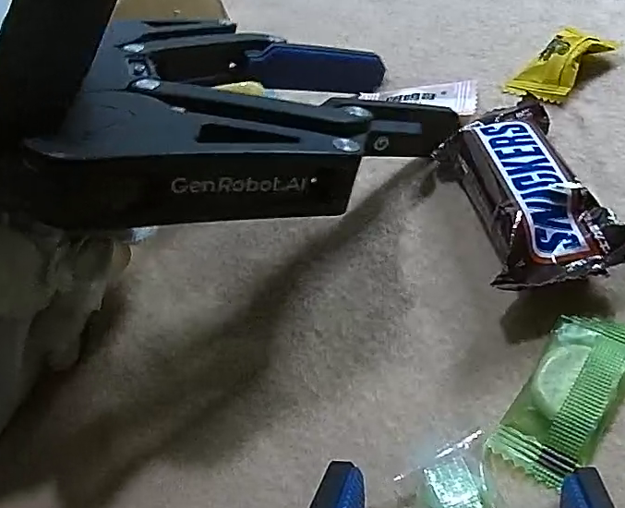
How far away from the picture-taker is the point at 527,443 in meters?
0.118

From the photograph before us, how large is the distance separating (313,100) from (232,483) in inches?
6.55

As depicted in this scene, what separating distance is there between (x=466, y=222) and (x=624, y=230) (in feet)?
0.166

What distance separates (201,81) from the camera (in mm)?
204

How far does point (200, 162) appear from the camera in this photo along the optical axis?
0.411 ft

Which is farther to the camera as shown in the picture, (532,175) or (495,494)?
(532,175)

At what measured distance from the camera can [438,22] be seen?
0.256 m

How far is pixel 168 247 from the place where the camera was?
0.223m

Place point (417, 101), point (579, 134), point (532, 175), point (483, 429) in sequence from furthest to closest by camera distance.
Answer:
point (417, 101)
point (579, 134)
point (532, 175)
point (483, 429)

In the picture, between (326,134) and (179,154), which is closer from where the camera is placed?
(179,154)

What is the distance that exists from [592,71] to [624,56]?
0.058ft

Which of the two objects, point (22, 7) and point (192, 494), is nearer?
point (22, 7)

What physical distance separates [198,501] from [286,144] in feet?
0.318

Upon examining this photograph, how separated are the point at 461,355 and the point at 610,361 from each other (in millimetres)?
39

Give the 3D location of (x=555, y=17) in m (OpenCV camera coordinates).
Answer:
(0.102, -0.112, 0.227)

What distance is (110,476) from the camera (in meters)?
0.164

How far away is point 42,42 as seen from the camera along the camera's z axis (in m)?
0.109

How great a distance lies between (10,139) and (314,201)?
77mm

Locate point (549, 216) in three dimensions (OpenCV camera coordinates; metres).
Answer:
(0.061, -0.011, 0.138)

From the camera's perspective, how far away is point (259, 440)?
15.0cm

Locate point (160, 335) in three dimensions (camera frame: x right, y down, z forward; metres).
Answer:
(-0.054, 0.026, 0.193)

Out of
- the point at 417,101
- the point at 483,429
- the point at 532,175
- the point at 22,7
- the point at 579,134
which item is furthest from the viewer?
the point at 417,101

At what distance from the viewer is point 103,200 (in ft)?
0.399
